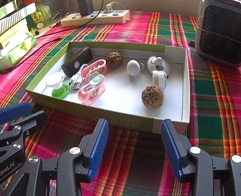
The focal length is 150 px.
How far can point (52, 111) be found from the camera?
20.8 cm

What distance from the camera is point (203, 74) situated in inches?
8.72

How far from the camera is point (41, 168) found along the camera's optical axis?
0.221 ft

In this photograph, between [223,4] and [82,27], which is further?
[82,27]

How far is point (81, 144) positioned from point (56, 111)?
0.14 meters

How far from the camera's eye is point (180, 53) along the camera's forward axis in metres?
0.22

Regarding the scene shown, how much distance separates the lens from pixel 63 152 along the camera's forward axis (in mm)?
165

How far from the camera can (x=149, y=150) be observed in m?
0.16

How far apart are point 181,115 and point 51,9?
644mm

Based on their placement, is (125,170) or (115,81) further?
(115,81)

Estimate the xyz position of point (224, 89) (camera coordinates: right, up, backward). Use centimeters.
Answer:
(16.9, 1.1, -19.3)

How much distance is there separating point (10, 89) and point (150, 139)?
31.5 centimetres

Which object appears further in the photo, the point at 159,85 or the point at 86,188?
the point at 159,85

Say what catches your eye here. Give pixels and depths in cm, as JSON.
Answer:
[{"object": "grey heater", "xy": [225, 34], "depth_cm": 18.3}, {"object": "power strip", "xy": [96, 18], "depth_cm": 40.8}]

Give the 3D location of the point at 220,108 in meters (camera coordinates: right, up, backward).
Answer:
(0.141, -0.018, -0.171)

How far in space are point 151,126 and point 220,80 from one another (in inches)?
6.21

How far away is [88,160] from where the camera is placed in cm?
7.5

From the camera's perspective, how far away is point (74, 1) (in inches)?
22.20
